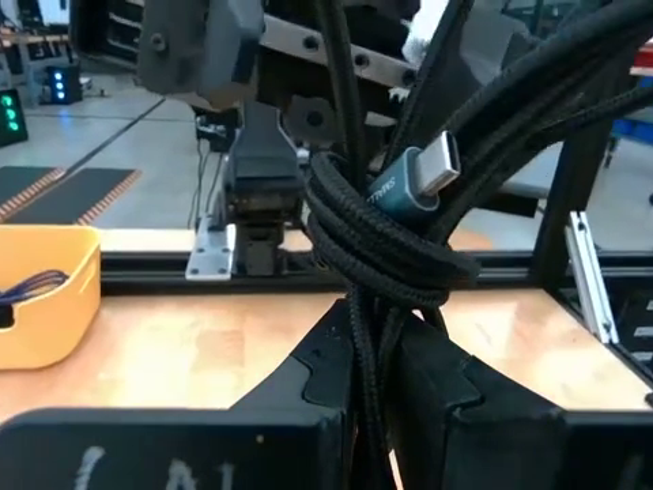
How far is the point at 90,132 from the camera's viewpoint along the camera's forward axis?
4.56 metres

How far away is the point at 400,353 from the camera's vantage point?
0.264 feet

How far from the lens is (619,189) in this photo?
146.37 inches

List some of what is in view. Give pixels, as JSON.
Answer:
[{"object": "coiled black USB-C cable", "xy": [389, 217]}]

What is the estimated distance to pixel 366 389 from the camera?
0.261ft

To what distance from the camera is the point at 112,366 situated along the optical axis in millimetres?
383

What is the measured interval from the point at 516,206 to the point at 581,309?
0.26 m

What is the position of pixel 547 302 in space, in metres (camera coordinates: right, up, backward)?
(0.266, -0.070, -0.530)

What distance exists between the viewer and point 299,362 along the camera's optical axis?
72 millimetres

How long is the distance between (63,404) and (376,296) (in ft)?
1.18

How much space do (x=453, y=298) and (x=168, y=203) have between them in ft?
9.00

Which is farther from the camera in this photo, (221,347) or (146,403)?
(221,347)

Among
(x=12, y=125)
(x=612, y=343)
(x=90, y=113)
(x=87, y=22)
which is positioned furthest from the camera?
(x=90, y=113)

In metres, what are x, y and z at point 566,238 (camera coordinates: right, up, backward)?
(0.287, 0.007, -0.527)

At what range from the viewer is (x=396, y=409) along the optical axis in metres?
0.08

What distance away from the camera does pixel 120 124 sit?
497.1 centimetres

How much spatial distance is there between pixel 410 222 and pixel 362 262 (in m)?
0.01

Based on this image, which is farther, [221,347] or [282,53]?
[221,347]
